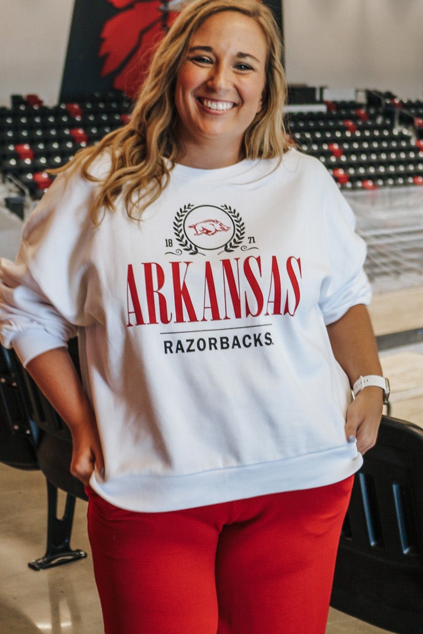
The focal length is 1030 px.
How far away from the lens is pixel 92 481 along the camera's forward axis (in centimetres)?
159

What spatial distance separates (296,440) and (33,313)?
0.47 m

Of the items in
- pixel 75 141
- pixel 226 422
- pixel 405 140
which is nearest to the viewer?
pixel 226 422

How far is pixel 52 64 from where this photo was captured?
1870 cm

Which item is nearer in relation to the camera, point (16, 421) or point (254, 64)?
point (254, 64)

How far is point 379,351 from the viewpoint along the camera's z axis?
356 inches

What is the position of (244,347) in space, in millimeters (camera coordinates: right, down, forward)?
(48, 46, 1529)

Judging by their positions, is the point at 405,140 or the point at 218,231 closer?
the point at 218,231

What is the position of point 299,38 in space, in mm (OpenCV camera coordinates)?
(1862, -5881, 22131)

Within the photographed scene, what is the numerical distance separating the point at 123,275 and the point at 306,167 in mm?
374

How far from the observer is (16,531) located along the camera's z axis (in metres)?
3.38

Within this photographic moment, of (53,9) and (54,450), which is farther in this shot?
(53,9)

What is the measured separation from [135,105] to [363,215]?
446 inches

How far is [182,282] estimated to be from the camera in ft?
4.99

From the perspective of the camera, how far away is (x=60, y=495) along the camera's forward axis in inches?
153

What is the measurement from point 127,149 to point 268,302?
1.07 ft

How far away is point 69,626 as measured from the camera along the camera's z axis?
8.86ft

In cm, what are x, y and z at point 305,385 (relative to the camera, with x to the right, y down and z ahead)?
(15, 11, 158)

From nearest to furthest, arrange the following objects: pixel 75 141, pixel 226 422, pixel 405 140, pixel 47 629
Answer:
pixel 226 422
pixel 47 629
pixel 75 141
pixel 405 140

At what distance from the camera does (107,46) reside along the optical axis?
63.7 feet

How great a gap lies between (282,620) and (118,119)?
16.8 m

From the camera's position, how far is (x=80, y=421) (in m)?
1.64

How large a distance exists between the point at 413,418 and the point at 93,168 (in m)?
4.72
